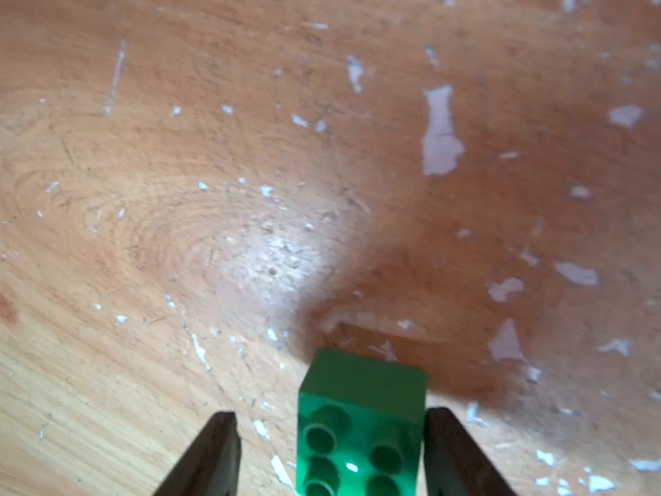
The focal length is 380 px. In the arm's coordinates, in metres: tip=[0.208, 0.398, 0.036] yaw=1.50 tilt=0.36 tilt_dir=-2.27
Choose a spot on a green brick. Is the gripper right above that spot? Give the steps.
Green brick: pixel (359, 397)
Spot straight below the gripper: (333, 431)
Offset right in the picture ≈ 0.005 m
Offset up in the picture ≈ 0.007 m
Picture right, in the arm's axes = (cos(yaw), sin(yaw)) = (cos(1.50), sin(1.50)) = (0.071, 0.997)
Picture up, in the arm's axes = (-sin(yaw), cos(yaw)) = (-0.997, 0.071)
Move = offset right × picture right + offset up × picture up = 0.005 × (0.071, 0.997) + 0.007 × (-0.997, 0.071) = (-0.007, 0.005) m
Target = tip + move = (0.208, 0.398) + (-0.007, 0.005) = (0.201, 0.403) m
Distance to move = √((-0.007)² + 0.005²) = 0.009 m
Lined up (within 0.02 m)? 0.009 < 0.02, so yes
